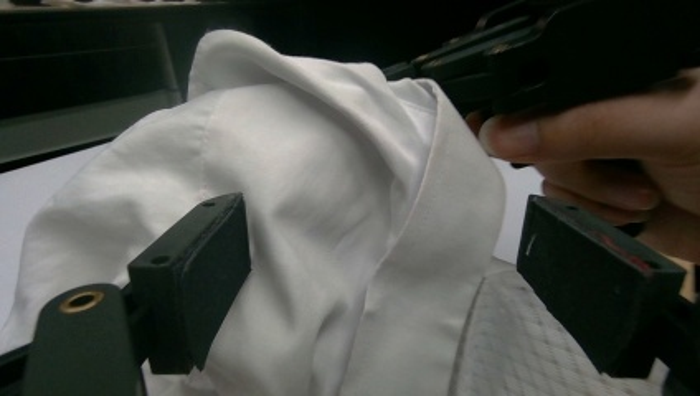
Input: What's the distance from my viewpoint to the white cloth seen at 314,205?
A: 11 centimetres B: 16 centimetres C: 5 centimetres D: 8 centimetres
Output: A
Input: Who's farther from the camera here, the spot at 436,198 or the spot at 147,287?
A: the spot at 436,198 B: the spot at 147,287
Output: A
Input: Camera distance of the spot at 623,114?
A: 6 centimetres B: 11 centimetres
Output: B
Input: Compared with the spot at 428,106, is the spot at 190,337 closer to the camera?
A: Yes B: No
Output: A
Input: Give me the direct distance from the spot at 190,337 to the white cloth seen at 314,205.
A: 2 centimetres B: 5 centimetres
Output: B
Input: Depth estimate for the spot at 479,167, please.
A: 13 centimetres B: 19 centimetres
Output: A
Input: What distance separates the spot at 479,48 from the camera?
A: 12 centimetres B: 7 centimetres
Output: A
